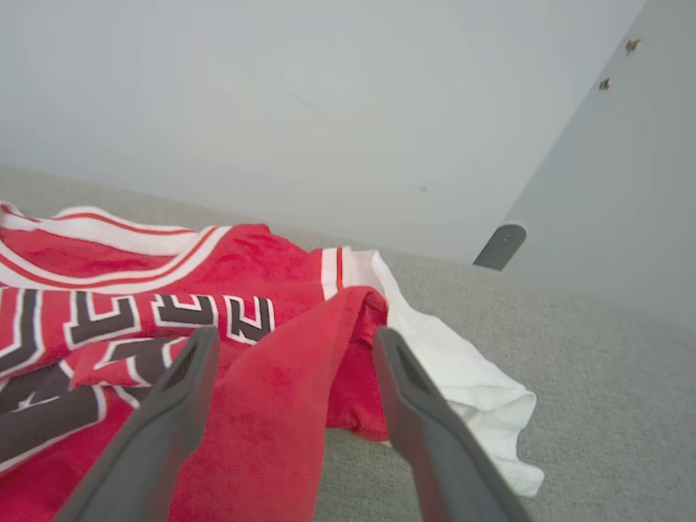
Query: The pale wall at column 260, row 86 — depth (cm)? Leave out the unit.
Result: 37.3
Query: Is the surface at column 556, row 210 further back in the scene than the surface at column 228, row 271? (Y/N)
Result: Y
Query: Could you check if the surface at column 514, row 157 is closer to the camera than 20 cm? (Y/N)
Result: N
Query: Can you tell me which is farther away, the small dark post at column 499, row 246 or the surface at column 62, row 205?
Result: small dark post at column 499, row 246
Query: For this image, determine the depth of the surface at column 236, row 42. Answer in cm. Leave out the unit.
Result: 34.7
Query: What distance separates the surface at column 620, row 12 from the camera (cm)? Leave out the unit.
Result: 34.4
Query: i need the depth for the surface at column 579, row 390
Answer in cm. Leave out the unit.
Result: 26.6
